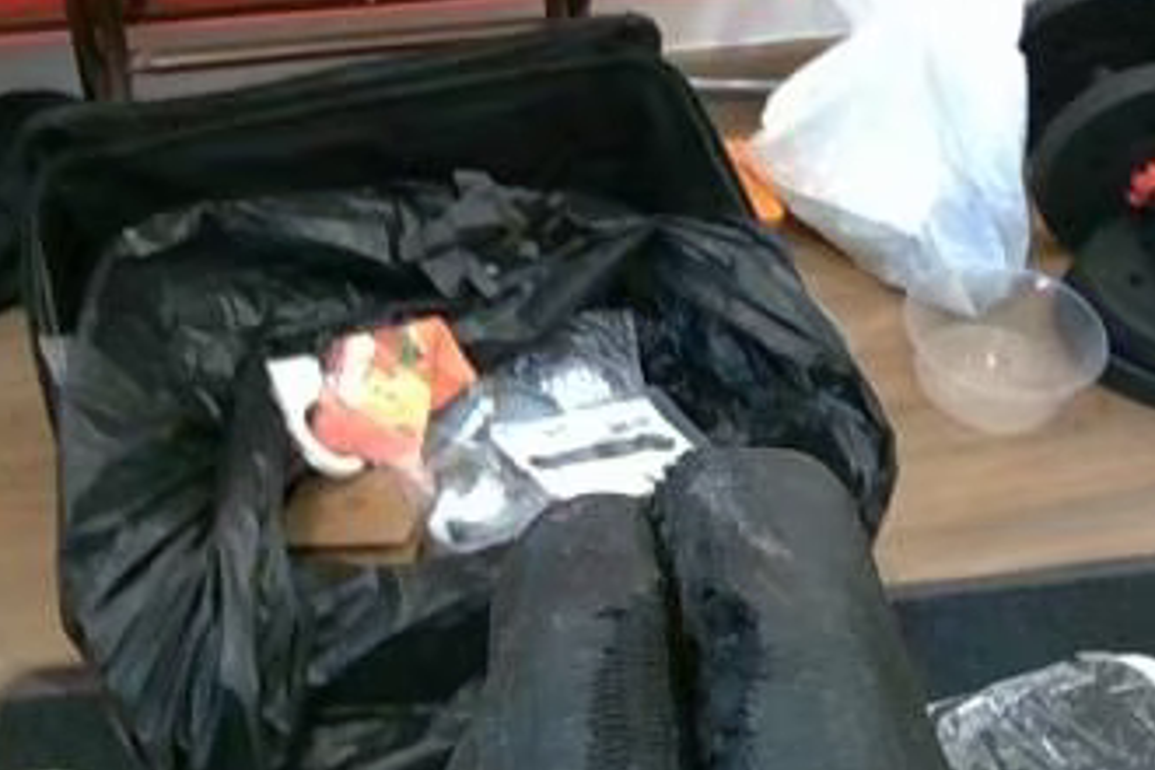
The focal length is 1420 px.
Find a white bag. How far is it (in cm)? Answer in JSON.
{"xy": [887, 141], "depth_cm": 125.5}
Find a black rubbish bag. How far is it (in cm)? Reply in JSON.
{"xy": [295, 684], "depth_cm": 76.7}
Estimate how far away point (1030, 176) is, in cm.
127.2
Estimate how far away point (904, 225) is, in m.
1.247
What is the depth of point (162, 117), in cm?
93.1
